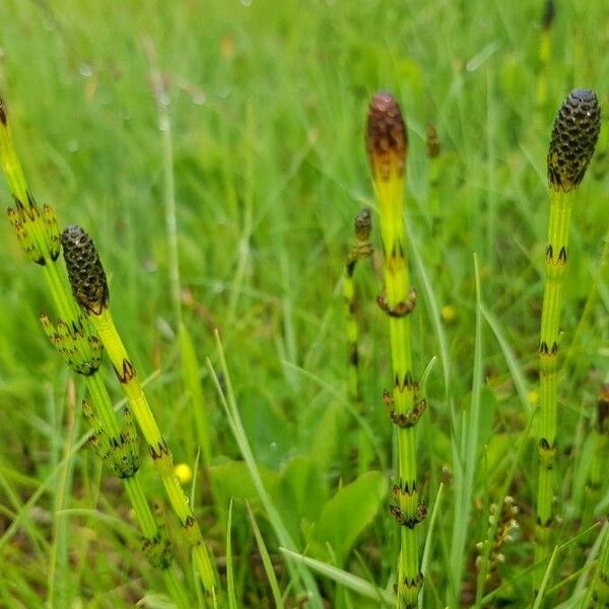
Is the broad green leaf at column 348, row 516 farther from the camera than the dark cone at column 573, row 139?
Yes.
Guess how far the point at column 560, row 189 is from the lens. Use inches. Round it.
Around 9 in.
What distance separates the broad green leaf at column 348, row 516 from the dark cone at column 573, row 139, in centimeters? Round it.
Straight line: 13 cm.
